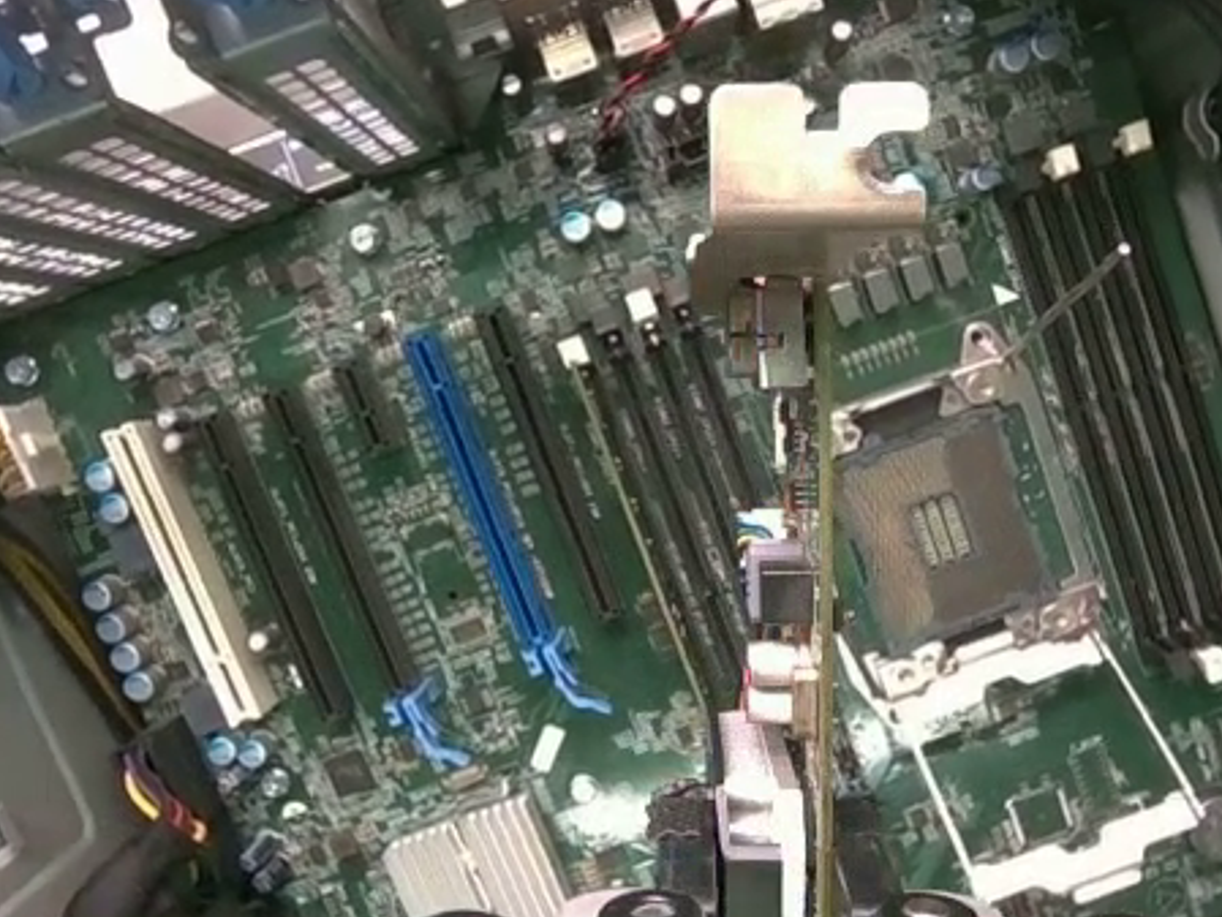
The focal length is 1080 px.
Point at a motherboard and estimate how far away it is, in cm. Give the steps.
Pixel: (425, 461)
Edges: (142, 704), (1216, 346)
Size in pixels = sqrt((1216 - 142)^2 + (704 - 346)^2) = 1132 px
Physical size: about 32.0 cm
Depth = focal length * physical size / size in pixels = 1080 * 32.0 / 1132 = 30.5 cm
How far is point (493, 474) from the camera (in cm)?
29.7
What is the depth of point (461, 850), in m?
0.304
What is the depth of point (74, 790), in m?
0.277
